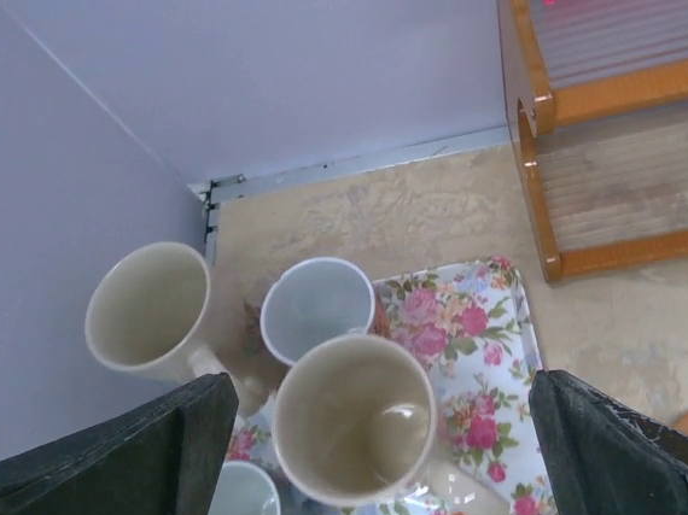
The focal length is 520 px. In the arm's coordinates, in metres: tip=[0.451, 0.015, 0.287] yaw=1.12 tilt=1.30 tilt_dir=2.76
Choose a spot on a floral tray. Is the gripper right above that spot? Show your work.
Floral tray: pixel (455, 304)
Where the gripper would land: (457, 460)
Gap right in the image ≈ -0.012 m
Gap up in the image ≈ 0.145 m
Image right, in the arm's axes = (cos(yaw), sin(yaw)) = (cos(1.12), sin(1.12)) = (0.436, 0.900)
Image up, in the arm's axes = (-sin(yaw), cos(yaw)) = (-0.900, 0.436)
Move = gap right × image right + gap up × image up = -0.012 × (0.436, 0.900) + 0.145 × (-0.900, 0.436) = (-0.136, 0.052) m
Goal = tip + move = (0.451, 0.015) + (-0.136, 0.052) = (0.315, 0.067) m
Distance to move = √((-0.136)² + 0.052²) = 0.146 m
Lined up (within 0.02 m)? 0.146 ≥ 0.02, so no
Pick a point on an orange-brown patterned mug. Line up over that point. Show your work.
Orange-brown patterned mug: pixel (320, 304)
Where the gripper would land: (457, 460)
Gap right in the image ≈ -0.107 m
Gap up in the image ≈ 0.125 m
Image right, in the arm's axes = (cos(yaw), sin(yaw)) = (cos(1.12), sin(1.12)) = (0.436, 0.900)
Image up, in the arm's axes = (-sin(yaw), cos(yaw)) = (-0.900, 0.436)
Move = gap right × image right + gap up × image up = -0.107 × (0.436, 0.900) + 0.125 × (-0.900, 0.436) = (-0.159, -0.042) m
Goal = tip + move = (0.451, 0.015) + (-0.159, -0.042) = (0.292, -0.027) m
Distance to move = √((-0.159)² + (-0.042)²) = 0.164 m
Lined up before the move (within 0.02 m)? 0.164 ≥ 0.02, so no
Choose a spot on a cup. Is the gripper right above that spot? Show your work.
Cup: pixel (356, 404)
Where the gripper would land: (457, 460)
Gap right in the image ≈ -0.075 m
Gap up in the image ≈ 0.047 m
Image right, in the arm's axes = (cos(yaw), sin(yaw)) = (cos(1.12), sin(1.12)) = (0.436, 0.900)
Image up, in the arm's axes = (-sin(yaw), cos(yaw)) = (-0.900, 0.436)
Move = gap right × image right + gap up × image up = -0.075 × (0.436, 0.900) + 0.047 × (-0.900, 0.436) = (-0.075, -0.047) m
Goal = tip + move = (0.451, 0.015) + (-0.075, -0.047) = (0.376, -0.032) m
Distance to move = √((-0.075)² + (-0.047)²) = 0.089 m
Lined up (within 0.02 m)? 0.089 ≥ 0.02, so no
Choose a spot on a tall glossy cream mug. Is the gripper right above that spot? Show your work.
Tall glossy cream mug: pixel (153, 304)
Where the gripper would land: (457, 460)
Gap right in the image ≈ -0.223 m
Gap up in the image ≈ 0.119 m
Image right, in the arm's axes = (cos(yaw), sin(yaw)) = (cos(1.12), sin(1.12)) = (0.436, 0.900)
Image up, in the arm's axes = (-sin(yaw), cos(yaw)) = (-0.900, 0.436)
Move = gap right × image right + gap up × image up = -0.223 × (0.436, 0.900) + 0.119 × (-0.900, 0.436) = (-0.204, -0.149) m
Goal = tip + move = (0.451, 0.015) + (-0.204, -0.149) = (0.247, -0.134) m
Distance to move = √((-0.204)² + (-0.149)²) = 0.253 m
Lined up (within 0.02 m)? 0.253 ≥ 0.02, so no
